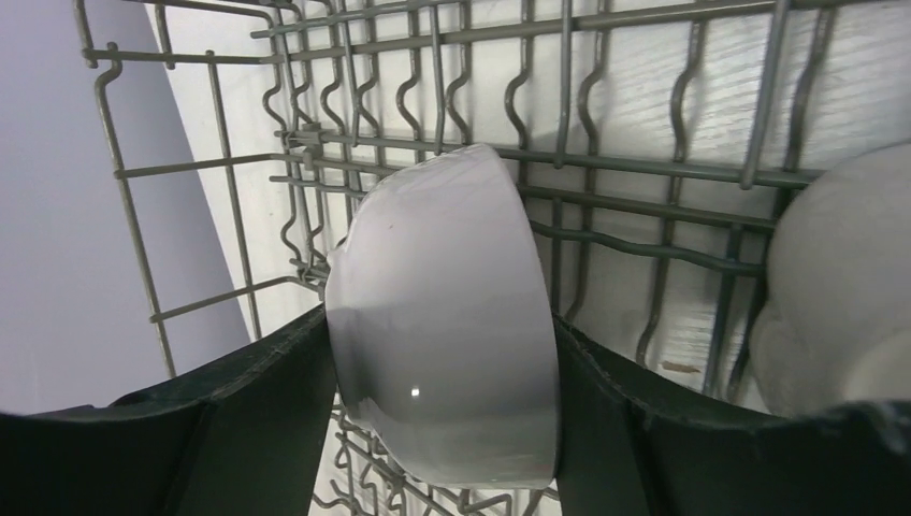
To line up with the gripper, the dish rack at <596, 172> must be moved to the left in this image.
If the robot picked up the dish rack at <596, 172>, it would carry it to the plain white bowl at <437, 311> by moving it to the left in the frame.
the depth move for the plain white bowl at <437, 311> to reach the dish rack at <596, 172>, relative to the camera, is farther
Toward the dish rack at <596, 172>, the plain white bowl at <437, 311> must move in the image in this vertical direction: up.
